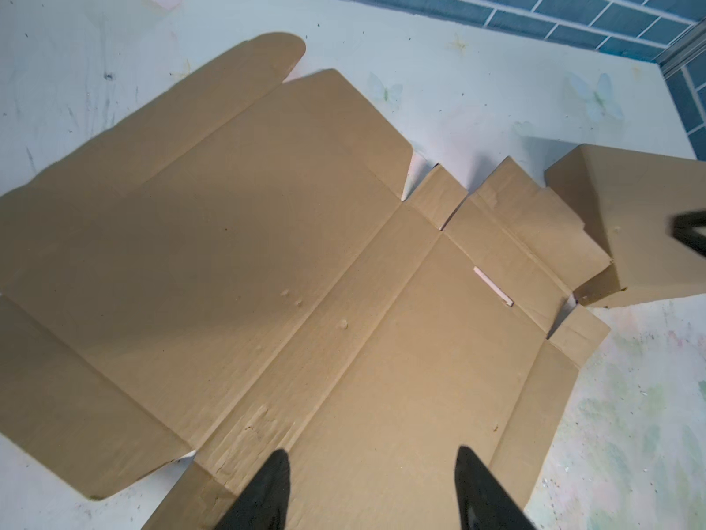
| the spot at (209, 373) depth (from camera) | 22 cm. |
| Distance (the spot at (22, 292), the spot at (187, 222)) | 11 cm. |
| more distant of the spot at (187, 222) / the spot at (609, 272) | The spot at (609, 272). |
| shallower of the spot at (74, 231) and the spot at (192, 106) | The spot at (74, 231). |
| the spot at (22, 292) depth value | 21 cm. |
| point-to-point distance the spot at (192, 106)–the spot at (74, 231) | 13 cm. |
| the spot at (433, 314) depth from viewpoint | 29 cm. |
